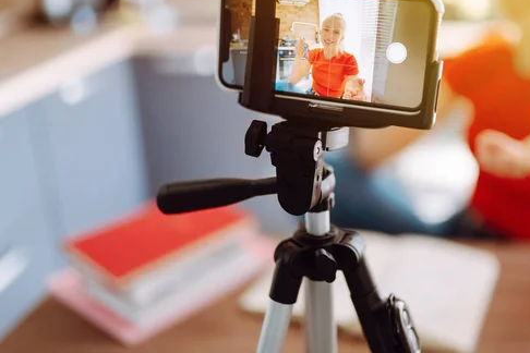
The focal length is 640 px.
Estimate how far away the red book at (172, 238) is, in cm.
102.0
